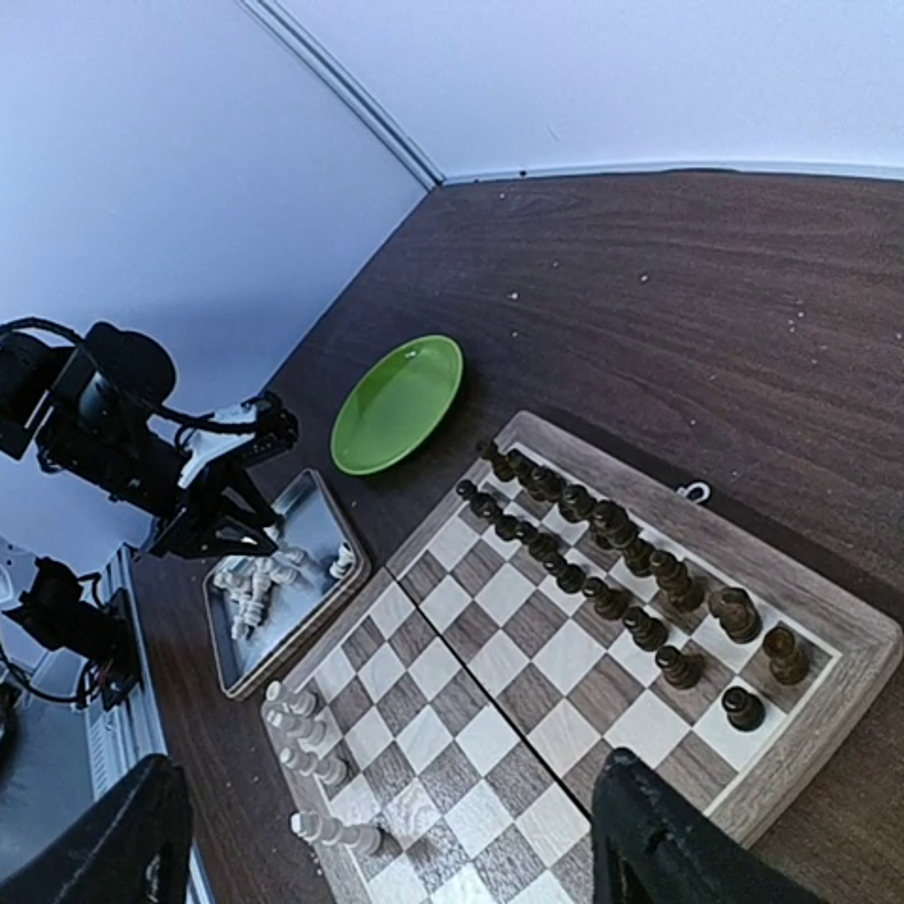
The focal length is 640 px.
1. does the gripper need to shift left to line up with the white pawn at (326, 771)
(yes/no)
Yes
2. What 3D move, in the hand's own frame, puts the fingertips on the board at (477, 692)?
Right: 5.1 centimetres, down: 15.9 centimetres, forward: 17.8 centimetres
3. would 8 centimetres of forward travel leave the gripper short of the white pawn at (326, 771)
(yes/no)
Yes
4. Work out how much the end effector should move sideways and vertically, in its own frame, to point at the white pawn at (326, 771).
Left: 3.2 centimetres, down: 22.5 centimetres
